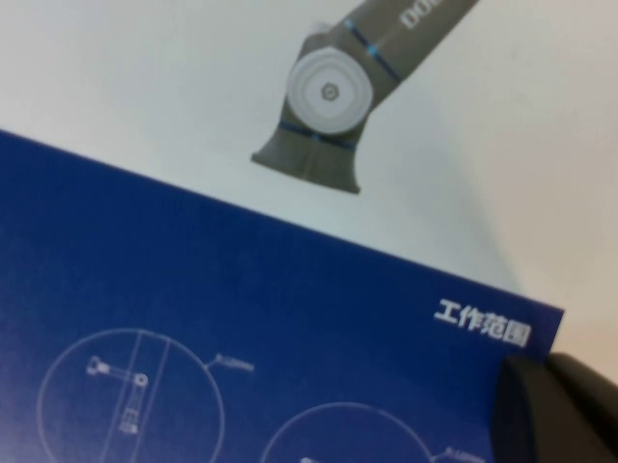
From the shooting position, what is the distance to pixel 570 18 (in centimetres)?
12.0

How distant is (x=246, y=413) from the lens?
12.8 cm

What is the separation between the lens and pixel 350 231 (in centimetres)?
12.5

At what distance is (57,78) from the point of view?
129 mm

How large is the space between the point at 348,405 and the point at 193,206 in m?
0.054

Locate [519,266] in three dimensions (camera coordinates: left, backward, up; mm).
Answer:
(-45, -124, -5)

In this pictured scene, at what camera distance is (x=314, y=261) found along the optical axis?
126 mm

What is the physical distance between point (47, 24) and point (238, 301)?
0.074 m

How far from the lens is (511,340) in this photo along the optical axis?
124 mm

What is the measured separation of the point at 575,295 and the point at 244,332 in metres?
0.070

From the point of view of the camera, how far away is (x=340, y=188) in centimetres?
12.5

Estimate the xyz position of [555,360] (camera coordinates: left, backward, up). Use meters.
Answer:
(-0.047, -0.113, -0.022)

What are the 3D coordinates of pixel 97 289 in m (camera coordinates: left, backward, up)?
(0.046, -0.128, -0.010)

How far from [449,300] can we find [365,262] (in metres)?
0.019

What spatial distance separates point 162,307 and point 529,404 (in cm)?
7.5

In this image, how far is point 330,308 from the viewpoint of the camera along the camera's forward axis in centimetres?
12.6

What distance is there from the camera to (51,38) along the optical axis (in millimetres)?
130

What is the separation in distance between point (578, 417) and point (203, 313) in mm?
75
